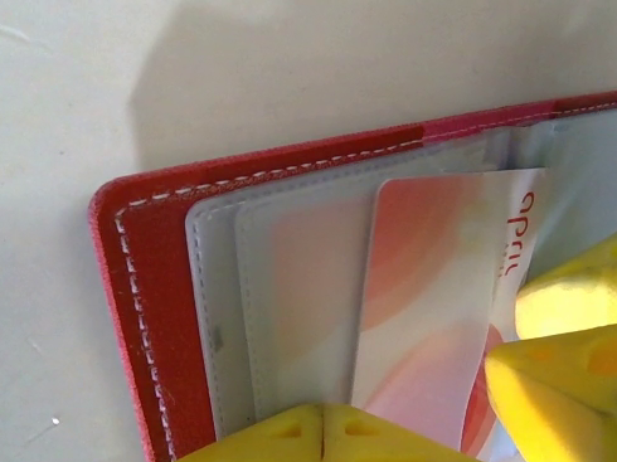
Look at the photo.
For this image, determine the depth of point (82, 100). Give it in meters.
Approx. 0.063 m
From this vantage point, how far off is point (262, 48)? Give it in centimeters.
Approx. 7.3 cm
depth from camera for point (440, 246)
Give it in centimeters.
Approx. 9.5 cm
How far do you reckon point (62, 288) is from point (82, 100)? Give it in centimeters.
Approx. 2.6 cm
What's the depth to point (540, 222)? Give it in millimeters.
Approx. 114 mm
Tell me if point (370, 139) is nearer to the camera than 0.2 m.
Yes
